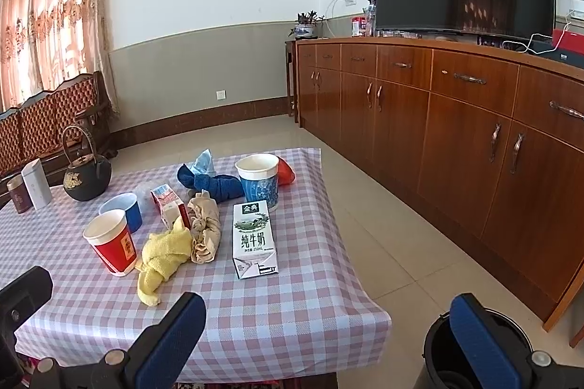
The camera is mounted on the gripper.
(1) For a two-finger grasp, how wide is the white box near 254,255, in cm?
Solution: 5.2 centimetres
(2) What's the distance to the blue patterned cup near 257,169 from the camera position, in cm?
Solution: 47.8 centimetres
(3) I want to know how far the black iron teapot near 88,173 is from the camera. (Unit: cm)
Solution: 52.0 centimetres
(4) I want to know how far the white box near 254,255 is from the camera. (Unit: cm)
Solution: 34.2 centimetres
